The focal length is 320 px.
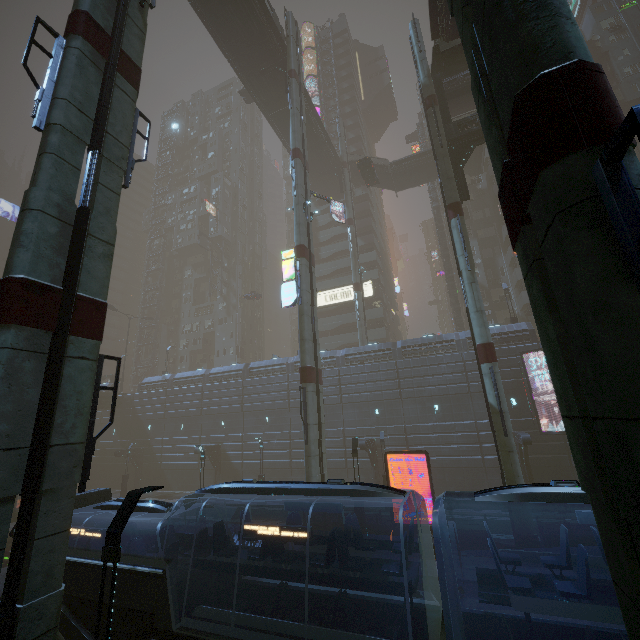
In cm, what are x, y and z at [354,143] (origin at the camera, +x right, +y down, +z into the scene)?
(611, -3125, 5666)

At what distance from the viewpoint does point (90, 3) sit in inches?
396

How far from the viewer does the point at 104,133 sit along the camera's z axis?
9.67 meters

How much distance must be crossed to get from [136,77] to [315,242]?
1662 inches

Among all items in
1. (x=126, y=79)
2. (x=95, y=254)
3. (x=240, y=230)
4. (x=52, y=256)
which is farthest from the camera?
(x=240, y=230)

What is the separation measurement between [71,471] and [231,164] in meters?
74.4

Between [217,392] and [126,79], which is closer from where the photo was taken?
[126,79]

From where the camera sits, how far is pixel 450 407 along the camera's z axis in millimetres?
28641

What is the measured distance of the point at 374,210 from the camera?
54.8m

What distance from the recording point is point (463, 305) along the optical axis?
45.3 meters

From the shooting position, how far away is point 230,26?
28938 mm

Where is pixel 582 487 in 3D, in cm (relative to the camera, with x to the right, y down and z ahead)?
(329, 210, 402)

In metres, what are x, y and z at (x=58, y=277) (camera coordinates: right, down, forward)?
(-6.42, -1.04, 7.86)

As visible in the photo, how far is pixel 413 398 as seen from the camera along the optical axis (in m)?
30.0

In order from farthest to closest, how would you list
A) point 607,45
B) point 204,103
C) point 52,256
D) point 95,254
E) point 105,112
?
point 204,103
point 607,45
point 105,112
point 95,254
point 52,256

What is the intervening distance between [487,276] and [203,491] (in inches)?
1677

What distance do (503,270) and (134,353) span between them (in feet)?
226

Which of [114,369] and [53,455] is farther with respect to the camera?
[114,369]

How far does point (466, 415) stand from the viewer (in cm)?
2800

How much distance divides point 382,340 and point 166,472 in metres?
32.3

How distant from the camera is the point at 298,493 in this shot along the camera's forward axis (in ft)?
28.2

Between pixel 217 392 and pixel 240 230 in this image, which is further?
pixel 240 230

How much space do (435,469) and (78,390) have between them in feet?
91.8
